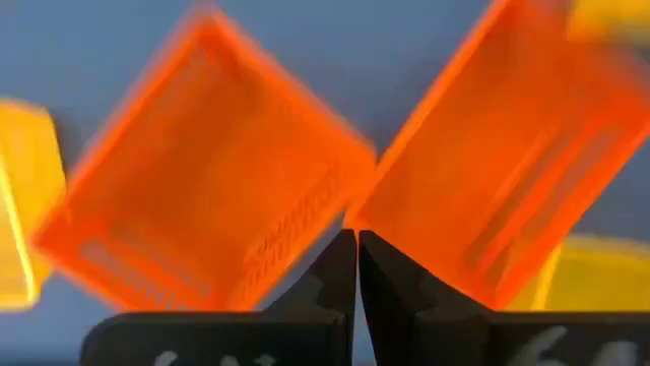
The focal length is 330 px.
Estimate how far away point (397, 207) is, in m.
0.23
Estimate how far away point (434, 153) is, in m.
0.22
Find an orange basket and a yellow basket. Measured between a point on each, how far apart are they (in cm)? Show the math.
Orange basket: at (224, 169), depth ≈ 21.4 cm
Yellow basket: at (33, 181), depth ≈ 17.4 cm
Offset across the image ≈ 9.1 cm
Depth offset = 21.4 - 17.4 = 4.0 cm
Distance = sqrt(offset across the image^2 + depth offset^2) = sqrt(9.1^2 + 4.0^2) = 9.9 cm
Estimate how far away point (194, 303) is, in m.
0.21
